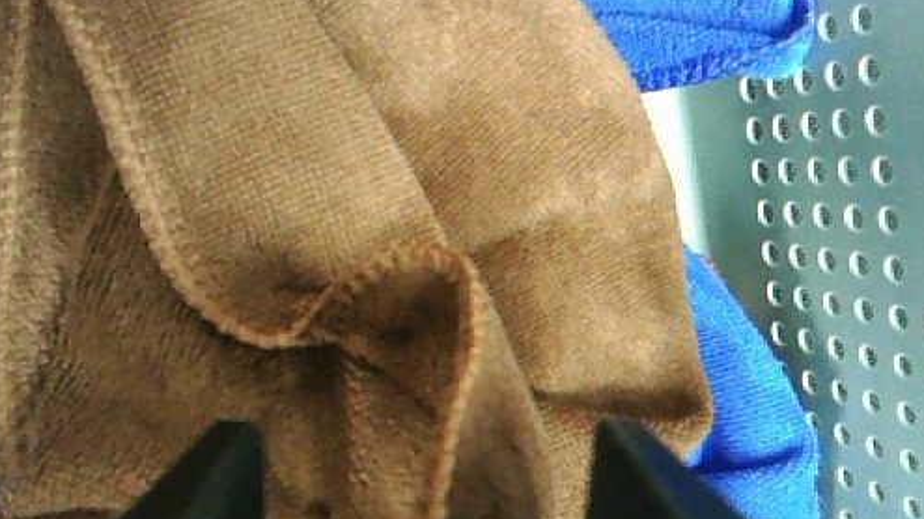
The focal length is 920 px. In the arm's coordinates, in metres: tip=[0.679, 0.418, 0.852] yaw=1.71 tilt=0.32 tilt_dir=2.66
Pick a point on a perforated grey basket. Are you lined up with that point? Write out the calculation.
Perforated grey basket: pixel (896, 252)
Going straight down, the gripper lands at: (424, 488)
Offset right in the image ≈ 0.107 m
Offset up in the image ≈ 0.025 m
Image right, in the arm's axes = (cos(yaw), sin(yaw)) = (cos(1.71), sin(1.71)) = (-0.139, 0.990)
Image up, in the arm's axes = (-sin(yaw), cos(yaw)) = (-0.990, -0.139)
Move = offset right × image right + offset up × image up = 0.107 × (-0.139, 0.990) + 0.025 × (-0.990, -0.139) = (-0.040, 0.102) m
New position = tip + move = (0.679, 0.418) + (-0.040, 0.102) = (0.639, 0.520) m
Length of the move = √((-0.040)² + 0.102²) = 0.110 m
Lined up (within 0.02 m)? 0.110 ≥ 0.02, so no
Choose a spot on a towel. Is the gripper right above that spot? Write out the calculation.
Towel: pixel (301, 157)
Going straight down, the gripper lands at: (424, 488)
Offset right in the image ≈ -0.014 m
Offset up in the image ≈ 0.042 m
Image right, in the arm's axes = (cos(yaw), sin(yaw)) = (cos(1.71), sin(1.71)) = (-0.139, 0.990)
Image up, in the arm's axes = (-sin(yaw), cos(yaw)) = (-0.990, -0.139)
Move = offset right × image right + offset up × image up = -0.014 × (-0.139, 0.990) + 0.042 × (-0.990, -0.139) = (-0.040, -0.020) m
New position = tip + move = (0.679, 0.418) + (-0.040, -0.020) = (0.639, 0.398) m
Length of the move = √((-0.040)² + (-0.020)²) = 0.045 m
Lined up (within 0.02 m)? 0.045 ≥ 0.02, so no
